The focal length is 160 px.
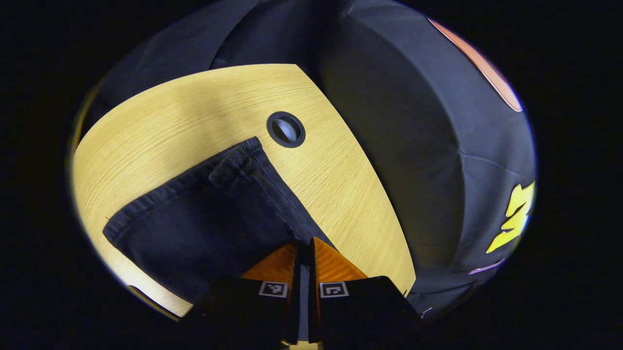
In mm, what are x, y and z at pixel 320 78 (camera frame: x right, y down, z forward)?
(17, -214, 241)

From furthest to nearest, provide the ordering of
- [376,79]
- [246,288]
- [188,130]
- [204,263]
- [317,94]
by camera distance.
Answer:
[317,94], [376,79], [188,130], [204,263], [246,288]

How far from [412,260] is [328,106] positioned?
60.6 cm

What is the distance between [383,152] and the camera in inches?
10.33

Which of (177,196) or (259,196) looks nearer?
(177,196)

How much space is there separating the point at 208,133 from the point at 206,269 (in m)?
0.13

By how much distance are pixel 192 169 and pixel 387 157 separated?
291 millimetres

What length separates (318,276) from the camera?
78 mm

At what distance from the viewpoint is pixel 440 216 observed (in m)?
0.25

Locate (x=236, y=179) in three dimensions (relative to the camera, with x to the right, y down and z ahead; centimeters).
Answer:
(-6.2, 0.2, 12.1)

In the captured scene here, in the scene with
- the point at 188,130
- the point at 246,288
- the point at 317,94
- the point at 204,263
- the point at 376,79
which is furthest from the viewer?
the point at 317,94

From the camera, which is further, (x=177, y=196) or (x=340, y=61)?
(x=340, y=61)

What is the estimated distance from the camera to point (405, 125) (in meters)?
0.20

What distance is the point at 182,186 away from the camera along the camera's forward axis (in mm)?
89

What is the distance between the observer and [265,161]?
0.15 metres

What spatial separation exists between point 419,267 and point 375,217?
497mm

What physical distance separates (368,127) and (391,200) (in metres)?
0.19

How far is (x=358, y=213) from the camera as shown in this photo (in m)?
0.23

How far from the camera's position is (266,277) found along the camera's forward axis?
7.4 cm

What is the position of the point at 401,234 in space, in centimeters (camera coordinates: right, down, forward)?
(24.1, 17.0, 33.9)

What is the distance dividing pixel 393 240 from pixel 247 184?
0.34 meters

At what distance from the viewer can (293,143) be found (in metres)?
0.18

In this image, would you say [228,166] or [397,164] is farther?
[397,164]
